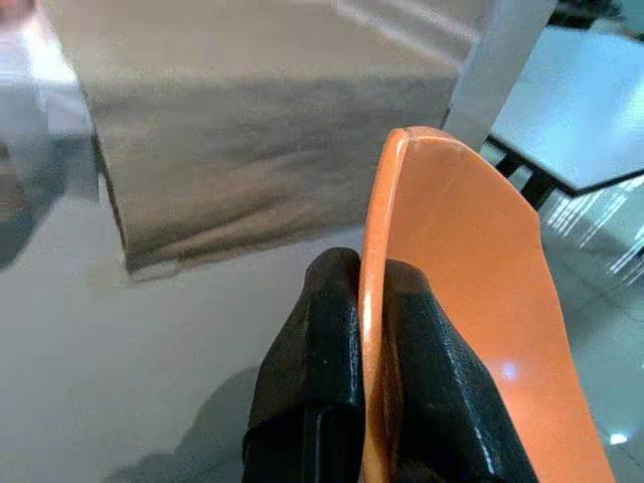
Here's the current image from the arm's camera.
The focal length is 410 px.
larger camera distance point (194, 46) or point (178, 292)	point (178, 292)
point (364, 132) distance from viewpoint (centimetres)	38
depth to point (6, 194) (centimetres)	25
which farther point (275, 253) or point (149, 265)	point (275, 253)
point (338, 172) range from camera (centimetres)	40
